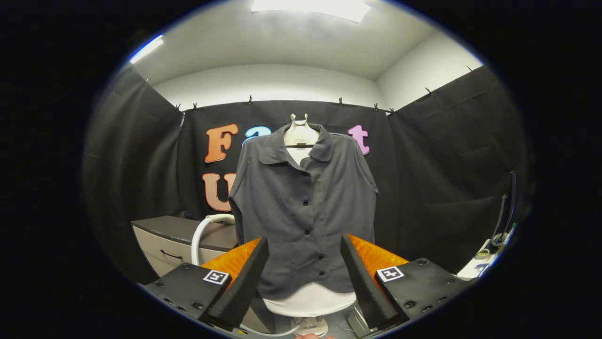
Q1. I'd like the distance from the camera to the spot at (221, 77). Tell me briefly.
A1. 138.7 cm from the camera.

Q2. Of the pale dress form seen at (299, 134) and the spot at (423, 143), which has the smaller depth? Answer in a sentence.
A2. The nearer one is the pale dress form seen at (299, 134).

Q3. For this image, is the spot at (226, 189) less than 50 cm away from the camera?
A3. No

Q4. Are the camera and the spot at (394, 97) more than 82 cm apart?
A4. Yes

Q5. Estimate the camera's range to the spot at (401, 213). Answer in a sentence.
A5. I'd say 122.7 cm.

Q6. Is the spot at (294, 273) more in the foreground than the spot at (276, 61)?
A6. Yes

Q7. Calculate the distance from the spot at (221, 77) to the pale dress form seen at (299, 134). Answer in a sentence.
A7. It comes to 185.4 cm.

